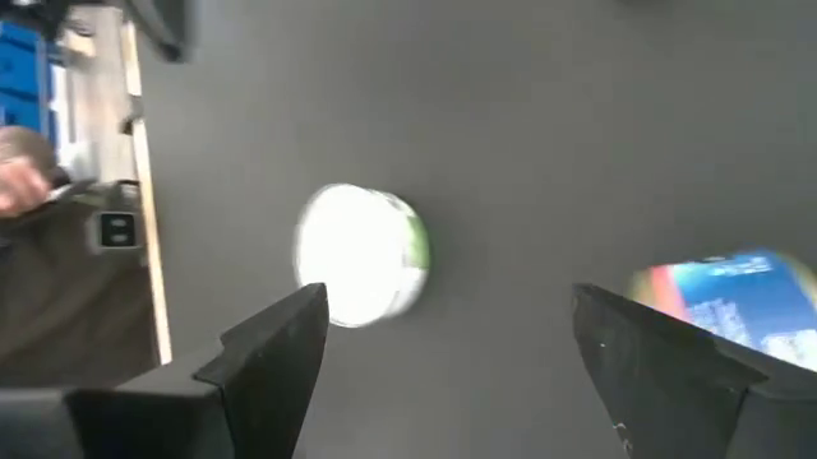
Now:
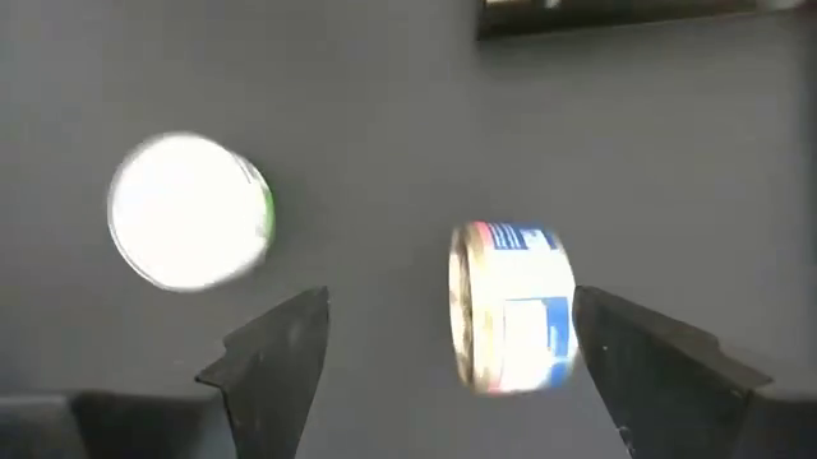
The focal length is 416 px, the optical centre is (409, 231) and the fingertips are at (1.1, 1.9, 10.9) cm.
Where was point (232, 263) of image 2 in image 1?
[390, 295]
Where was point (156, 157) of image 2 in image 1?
[321, 208]
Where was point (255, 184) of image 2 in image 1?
[399, 213]
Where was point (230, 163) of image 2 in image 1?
[375, 200]
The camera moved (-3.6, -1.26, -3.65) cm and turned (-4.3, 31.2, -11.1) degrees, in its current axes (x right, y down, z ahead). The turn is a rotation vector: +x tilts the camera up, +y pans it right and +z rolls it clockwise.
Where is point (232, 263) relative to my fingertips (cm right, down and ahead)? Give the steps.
Match in image 1: (390, 295)
Lens distortion: small
Corrected for the turn = (390, 295) rotated by (4.3, -31.2, 11.1) degrees = (121, 242)
Disparity in x = 121 − 232 = -111 px
Pixels from centre = 121 − 409 = -288 px
Depth = (focal length × move right − pixels from centre × move ahead) / disparity = (416 × (-3.6) − (-288) × (-3.65)) / (-111) = (-1497.6 − 1051.2) / (-111) = -2548.8 / (-111) = 23.0 cm
Right of the camera = (x − centre x) × depth / focal length = (232 − 409) × 23.0 / 416 = -9.8 cm
Down from the camera = (y − centre y) × depth / focal length = (263 − 231) × 23.0 / 416 = 1.8 cm
Offset = (right, down, depth) − fingertips = (-9.8, 1.8, 23.0) − (1.1, 1.9, 10.9) = (-10.9, -0.1, 12.1) cm
Would the fingertips close on that exact spot? no
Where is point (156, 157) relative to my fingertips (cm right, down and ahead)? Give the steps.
Match in image 1: (321, 208)
Lens distortion: small
Corrected for the turn = (321, 208) rotated by (4.3, -31.2, 11.1) degrees = (31, 113)
Disparity in x = 31 − 156 = -125 px
Pixels from centre = 31 − 409 = -378 px
Depth = (focal length × move right − pixels from centre × move ahead) / disparity = (416 × (-3.6) − (-378) × (-3.65)) / (-125) = (-1497.6 − 1379.7) / (-125) = -2877.3 / (-125) = 23.0 cm
Right of the camera ≈ -14.2 cm
Down from the camera ≈ -4.2 cm
Offset = (right, down, depth) − fingertips = (-14.2, -4.2, 23.0) − (1.1, 1.9, 10.9) = (-15.3, -6.1, 12.1) cm
Would the fingertips close on that exact spot? no
